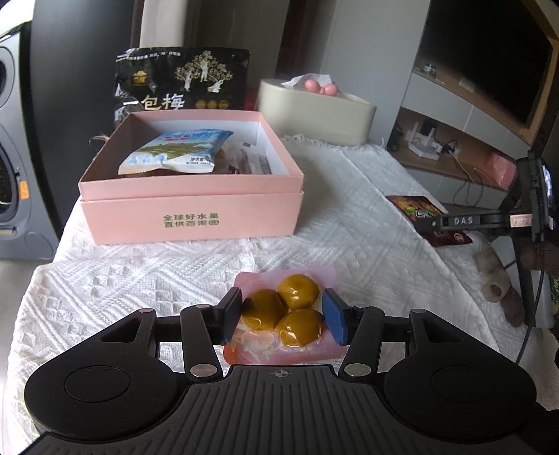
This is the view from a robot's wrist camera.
(1) Which of the white textured cloth located at (x=139, y=280) or the black plum bag located at (x=182, y=83) is the shorter distance from the camera?
Solution: white textured cloth
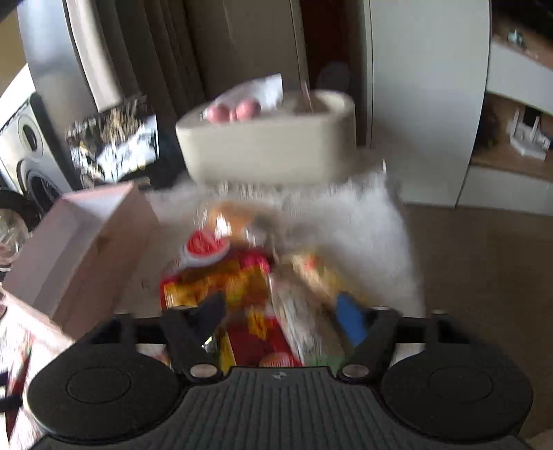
(2) Which of the red-yellow packet located at (x=235, y=280) or the greenish packet located at (x=308, y=312) is the shorter distance from the camera?
Solution: greenish packet
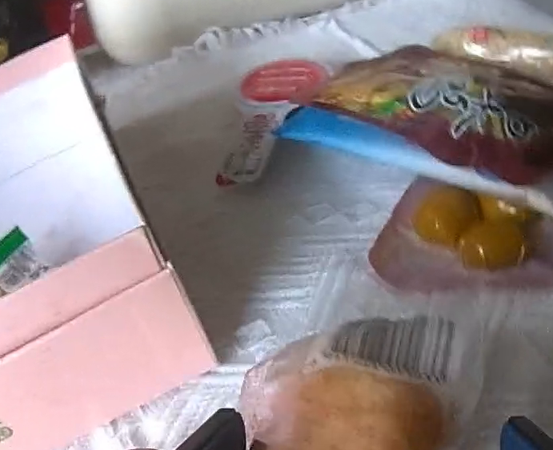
(3) Which of the long wrapped bar located at (x=529, y=50) or the dark red bag located at (x=472, y=114) is the shorter distance from the camera?
Solution: dark red bag
